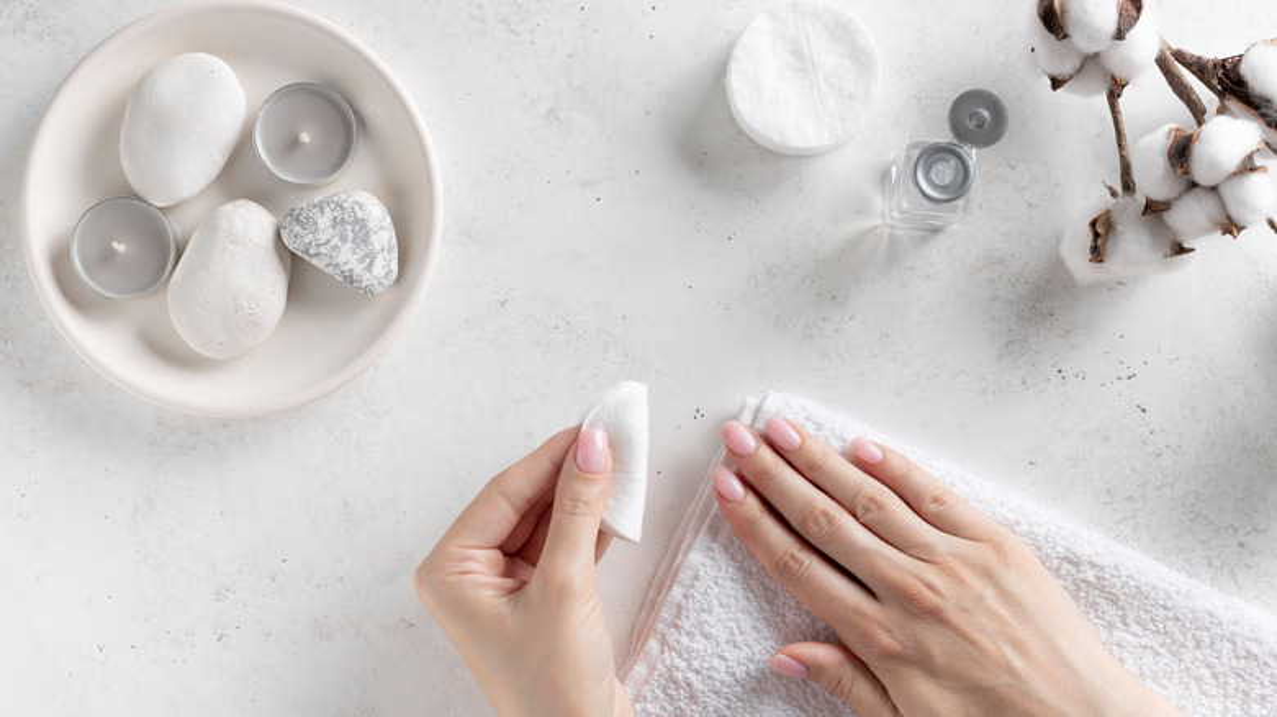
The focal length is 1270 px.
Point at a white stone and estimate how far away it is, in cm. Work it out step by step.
Pixel: (231, 282)
Edge pixels: (210, 357), (252, 202)
Span in the image = sqrt((252 - 210)^2 + (357 - 202)^2) = 161 px
Real span: about 5.7 cm
Distance = focal length * real span / span in the image = 1270 * 5.7 / 161 = 45.0 cm
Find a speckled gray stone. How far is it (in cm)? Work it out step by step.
Pixel: (346, 239)
Edge pixels: (288, 210), (398, 267)
Span in the image = sqrt((398 - 288)^2 + (267 - 210)^2) = 124 px
Real span: about 4.4 cm
Distance = focal length * real span / span in the image = 1270 * 4.4 / 124 = 45.1 cm
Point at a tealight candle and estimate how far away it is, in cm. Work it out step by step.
Pixel: (123, 248)
Edge pixels: (71, 251), (175, 243)
Span in the image = sqrt((175 - 71)^2 + (251 - 243)^2) = 104 px
Real span: about 3.8 cm
Distance = focal length * real span / span in the image = 1270 * 3.8 / 104 = 46.4 cm
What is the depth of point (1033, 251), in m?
0.48
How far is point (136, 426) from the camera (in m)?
0.48
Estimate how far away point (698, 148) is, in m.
0.48
